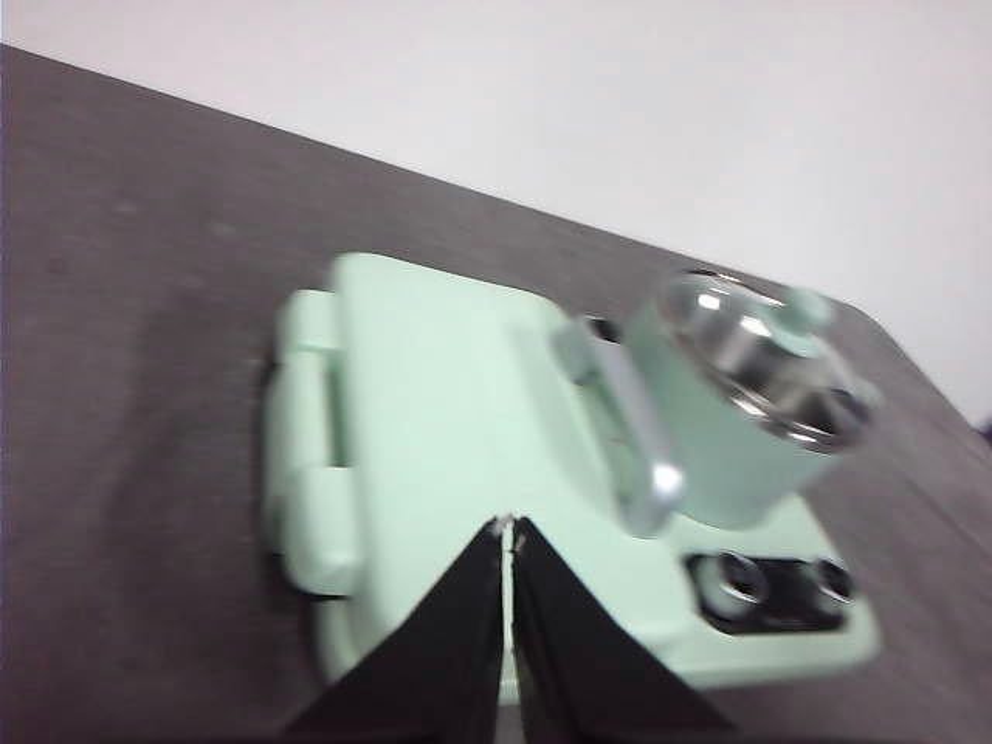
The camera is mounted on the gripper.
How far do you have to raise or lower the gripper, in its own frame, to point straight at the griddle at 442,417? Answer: Move the gripper 72 mm down.
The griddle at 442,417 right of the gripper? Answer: No.
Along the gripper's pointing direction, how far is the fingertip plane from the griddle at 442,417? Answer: 213 mm in the pointing direction.
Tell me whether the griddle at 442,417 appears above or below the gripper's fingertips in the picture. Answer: The griddle at 442,417 appears above the gripper's fingertips in the picture.
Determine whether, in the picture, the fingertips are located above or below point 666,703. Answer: In the picture, the fingertips are above point 666,703.
